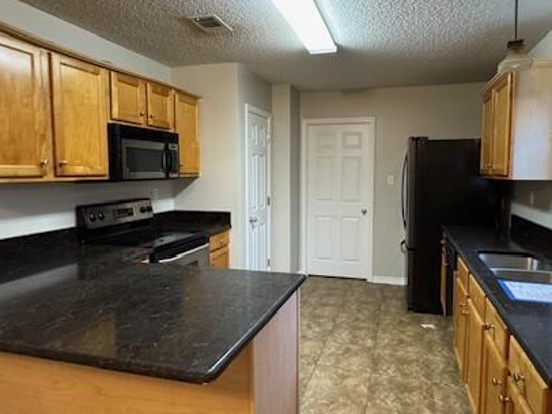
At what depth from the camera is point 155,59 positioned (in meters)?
3.59

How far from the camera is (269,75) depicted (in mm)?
4124

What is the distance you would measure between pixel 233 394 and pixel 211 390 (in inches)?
3.1

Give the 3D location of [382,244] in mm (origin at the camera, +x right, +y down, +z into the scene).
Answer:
(1390, 478, 4783)

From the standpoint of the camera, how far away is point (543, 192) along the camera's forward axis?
2659 millimetres

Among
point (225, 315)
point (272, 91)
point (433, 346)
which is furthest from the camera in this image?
point (272, 91)

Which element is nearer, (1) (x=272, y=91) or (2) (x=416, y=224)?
(2) (x=416, y=224)

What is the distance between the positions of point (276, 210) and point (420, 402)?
2791 millimetres

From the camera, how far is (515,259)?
7.95 feet

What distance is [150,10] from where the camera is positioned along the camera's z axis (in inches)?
96.5

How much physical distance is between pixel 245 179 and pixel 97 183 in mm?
1329

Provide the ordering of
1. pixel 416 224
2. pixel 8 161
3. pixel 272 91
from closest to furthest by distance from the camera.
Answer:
pixel 8 161 < pixel 416 224 < pixel 272 91

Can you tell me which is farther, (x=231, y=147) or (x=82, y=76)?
(x=231, y=147)

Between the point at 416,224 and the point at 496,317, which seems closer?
the point at 496,317

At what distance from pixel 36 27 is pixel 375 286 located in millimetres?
4099

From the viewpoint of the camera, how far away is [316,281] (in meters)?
4.87

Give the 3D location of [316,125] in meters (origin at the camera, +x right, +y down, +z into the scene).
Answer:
(0.55, -1.07, 4.96)

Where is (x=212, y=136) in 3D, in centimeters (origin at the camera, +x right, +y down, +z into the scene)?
(-61, -69, 377)

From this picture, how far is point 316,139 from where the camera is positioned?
4.98 meters

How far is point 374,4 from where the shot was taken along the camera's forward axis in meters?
2.29

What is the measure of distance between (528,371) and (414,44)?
103 inches

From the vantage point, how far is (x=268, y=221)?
4521 millimetres

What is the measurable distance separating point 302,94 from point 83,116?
3069 mm
